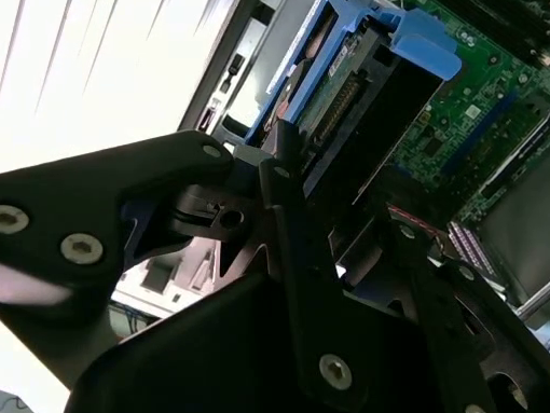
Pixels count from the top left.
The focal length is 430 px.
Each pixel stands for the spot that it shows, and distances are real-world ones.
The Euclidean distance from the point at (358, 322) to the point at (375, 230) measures 5 cm.
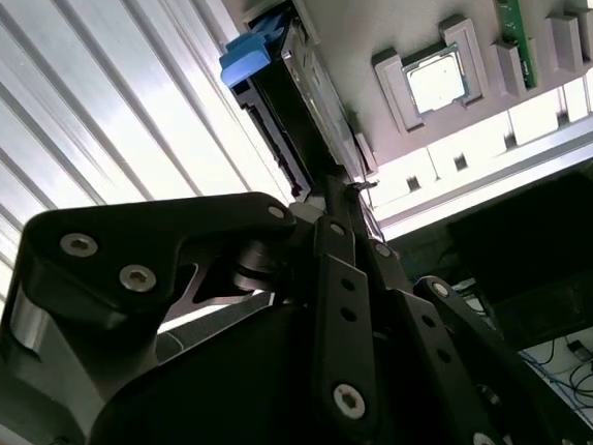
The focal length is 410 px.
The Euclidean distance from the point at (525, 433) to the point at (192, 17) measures 28 cm.
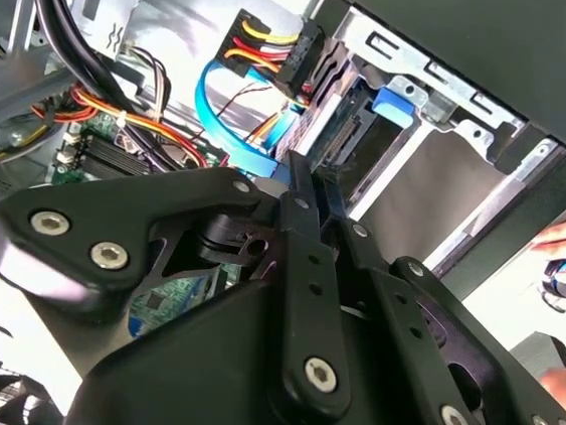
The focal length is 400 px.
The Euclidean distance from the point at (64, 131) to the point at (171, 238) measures 30 cm.
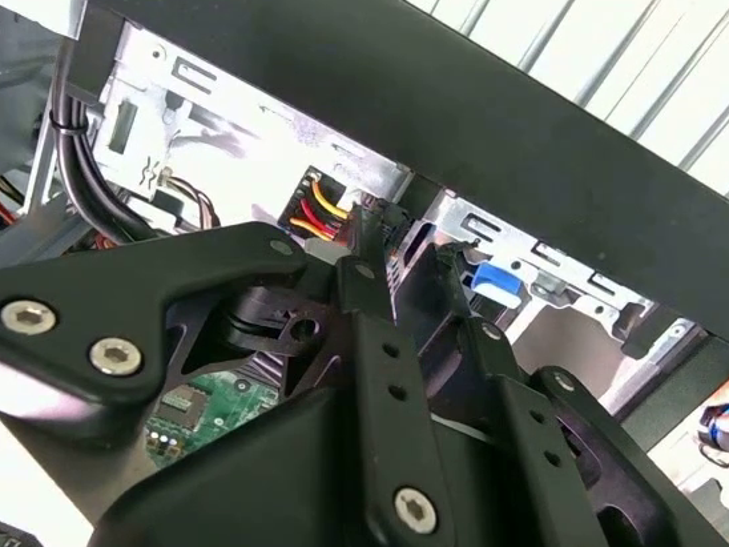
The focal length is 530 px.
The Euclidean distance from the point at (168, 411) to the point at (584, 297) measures 33 cm.
